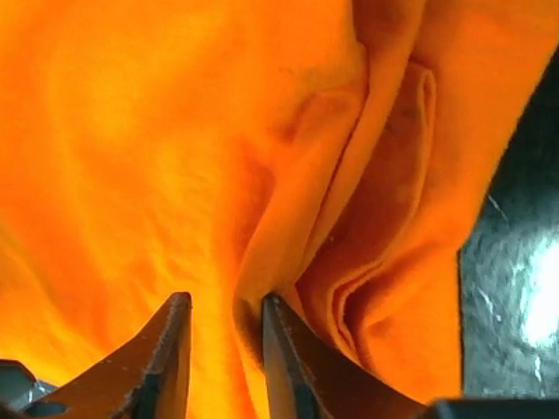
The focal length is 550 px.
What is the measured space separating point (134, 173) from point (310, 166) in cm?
6.6

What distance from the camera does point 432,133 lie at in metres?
0.141

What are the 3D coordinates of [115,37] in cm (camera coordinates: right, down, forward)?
(-5.1, -5.4, 16.8)

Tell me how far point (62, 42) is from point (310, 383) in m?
0.146

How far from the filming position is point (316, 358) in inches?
3.80

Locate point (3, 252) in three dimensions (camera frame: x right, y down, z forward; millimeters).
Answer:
(-118, 18, 223)

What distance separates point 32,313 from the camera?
22.6 centimetres

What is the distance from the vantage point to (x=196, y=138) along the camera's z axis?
0.545ft

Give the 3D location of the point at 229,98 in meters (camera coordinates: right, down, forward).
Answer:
(-0.014, -0.032, 0.158)

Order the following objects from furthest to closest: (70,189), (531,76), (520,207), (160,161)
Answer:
(70,189)
(160,161)
(520,207)
(531,76)

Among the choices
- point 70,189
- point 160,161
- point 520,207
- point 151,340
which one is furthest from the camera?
point 70,189

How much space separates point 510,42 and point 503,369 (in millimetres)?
99

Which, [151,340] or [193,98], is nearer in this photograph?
[151,340]

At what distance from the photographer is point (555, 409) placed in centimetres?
3.5

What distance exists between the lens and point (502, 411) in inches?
1.36

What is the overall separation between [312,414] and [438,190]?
89mm

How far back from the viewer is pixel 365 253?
153 mm

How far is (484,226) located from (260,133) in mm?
68

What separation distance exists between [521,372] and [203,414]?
10.9 centimetres

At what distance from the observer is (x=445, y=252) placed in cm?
15.2

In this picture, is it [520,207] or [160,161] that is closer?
[520,207]

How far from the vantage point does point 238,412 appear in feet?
0.623
